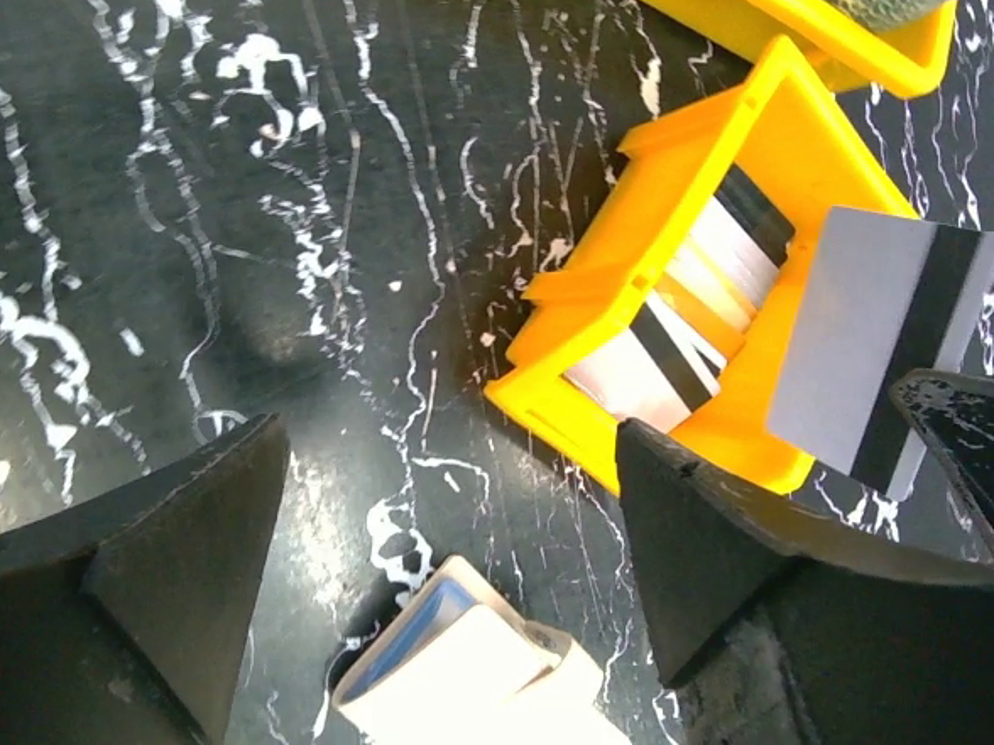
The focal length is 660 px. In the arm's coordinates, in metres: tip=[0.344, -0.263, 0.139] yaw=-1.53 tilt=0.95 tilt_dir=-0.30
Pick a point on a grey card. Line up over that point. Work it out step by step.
Grey card: pixel (869, 340)
Going straight down, the gripper lands at: (315, 393)
Offset right in the picture ≈ 0.146 m
Offset up in the picture ≈ 0.023 m
Picture right, in the arm's axes = (cos(yaw), sin(yaw)) = (cos(-1.53), sin(-1.53)) = (0.041, -0.999)
Picture up, in the arm's axes = (-sin(yaw), cos(yaw)) = (0.999, 0.041)
Move = offset right × picture right + offset up × picture up = 0.146 × (0.041, -0.999) + 0.023 × (0.999, 0.041) = (0.029, -0.145) m
New position = tip + move = (0.344, -0.263) + (0.029, -0.145) = (0.373, -0.408) m
Length of the move = √(0.029² + (-0.145)²) = 0.148 m
Lined up before the move (within 0.02 m)? 0.148 ≥ 0.02, so no
